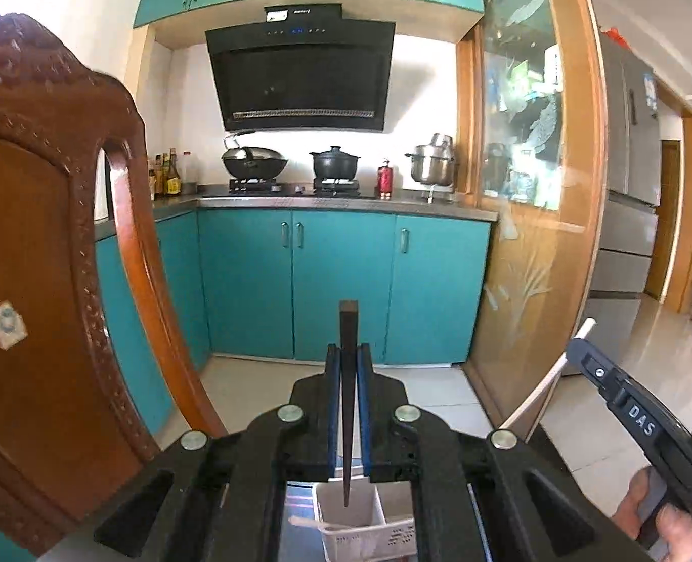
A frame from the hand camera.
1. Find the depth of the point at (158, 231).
36in
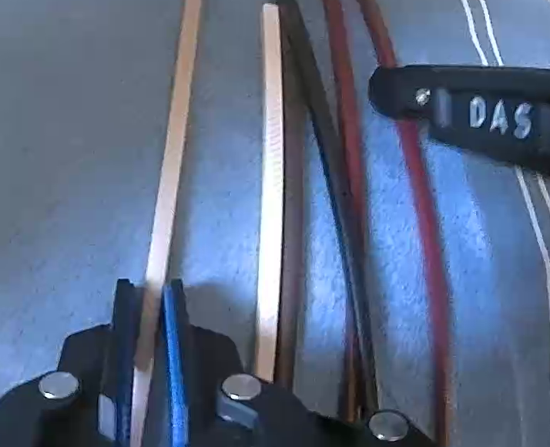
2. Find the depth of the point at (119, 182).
5in
